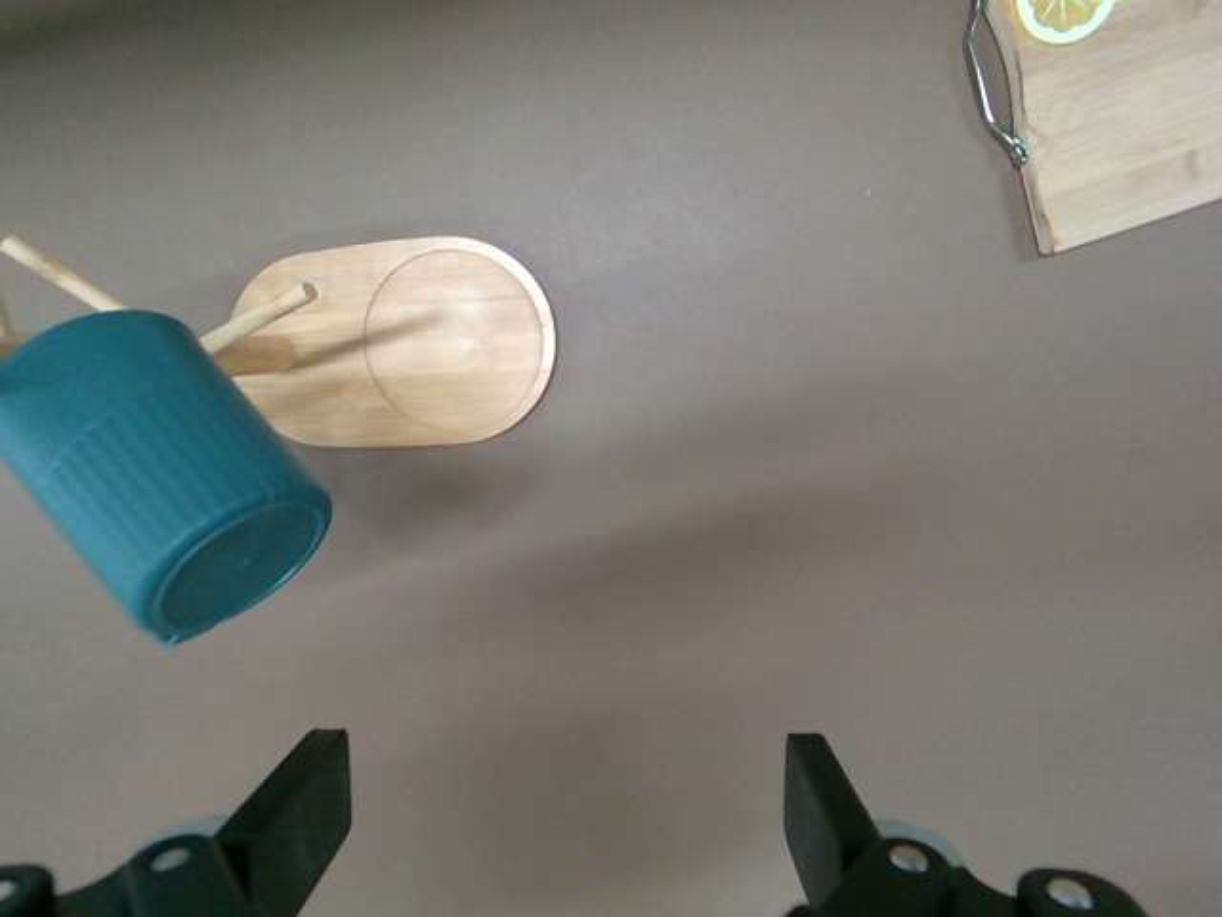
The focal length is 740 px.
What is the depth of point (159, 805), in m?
0.553
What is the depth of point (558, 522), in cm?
51.8
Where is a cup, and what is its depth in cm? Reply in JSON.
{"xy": [157, 478], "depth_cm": 24.1}
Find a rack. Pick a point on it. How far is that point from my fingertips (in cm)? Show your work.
Where the fingertips would meet: at (570, 746), depth ≈ 16.4 cm
Rack: at (401, 344), depth ≈ 48.9 cm
Ahead = object depth - fingertip depth = 48.9 - 16.4 = 32.5 cm
Right of the fingertips ≈ -13.2 cm
Down from the fingertips ≈ -14.3 cm
Distance = sqrt(ahead^2 + right^2 + down^2) = sqrt(32.5^2 + (-13.2)^2 + (-14.3)^2) = 37.9 cm
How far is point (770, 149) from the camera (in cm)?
47.6
